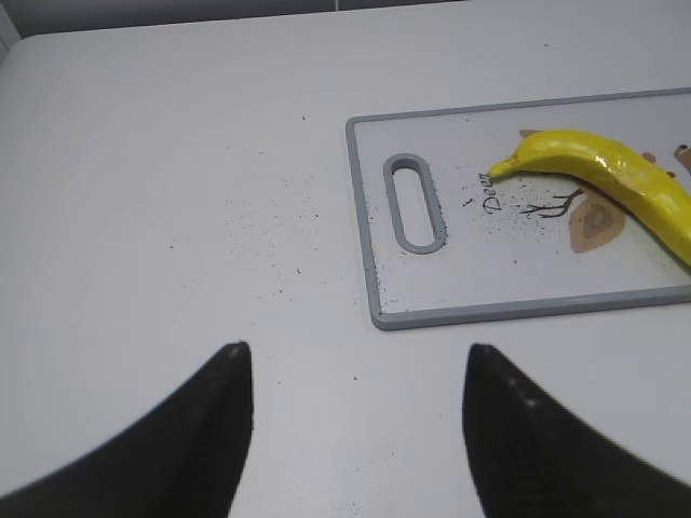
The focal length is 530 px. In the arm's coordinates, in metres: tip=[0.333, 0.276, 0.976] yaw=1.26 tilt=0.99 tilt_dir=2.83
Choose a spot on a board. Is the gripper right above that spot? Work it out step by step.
Board: pixel (373, 281)
Spot straight below the gripper: below the image
Offset right in the image ≈ 0.017 m
Offset up in the image ≈ 0.166 m
Image right, in the arm's axes = (cos(yaw), sin(yaw)) = (cos(1.26), sin(1.26)) = (0.306, 0.952)
Image up, in the arm's axes = (-sin(yaw), cos(yaw)) = (-0.952, 0.306)
Move = offset right × image right + offset up × image up = 0.017 × (0.306, 0.952) + 0.166 × (-0.952, 0.306) = (-0.153, 0.067) m
Goal = tip + move = (0.333, 0.276) + (-0.153, 0.067) = (0.180, 0.343) m
Distance to move = √((-0.153)² + 0.067²) = 0.167 m
Lined up (within 0.02 m)? 0.167 ≥ 0.02, so no
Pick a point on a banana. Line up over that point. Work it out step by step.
Banana: pixel (605, 173)
Spot straight below the gripper: below the image
Offset right in the image ≈ 0.200 m
Offset up in the image ≈ 0.253 m
Image right, in the arm's axes = (cos(yaw), sin(yaw)) = (cos(1.26), sin(1.26)) = (0.306, 0.952)
Image up, in the arm's axes = (-sin(yaw), cos(yaw)) = (-0.952, 0.306)
Move = offset right × image right + offset up × image up = 0.200 × (0.306, 0.952) + 0.253 × (-0.952, 0.306) = (-0.180, 0.268) m
Goal = tip + move = (0.333, 0.276) + (-0.180, 0.268) = (0.153, 0.544) m
Distance to move = √((-0.180)² + 0.268²) = 0.323 m
Lined up before the move (within 0.02 m)? 0.323 ≥ 0.02, so no
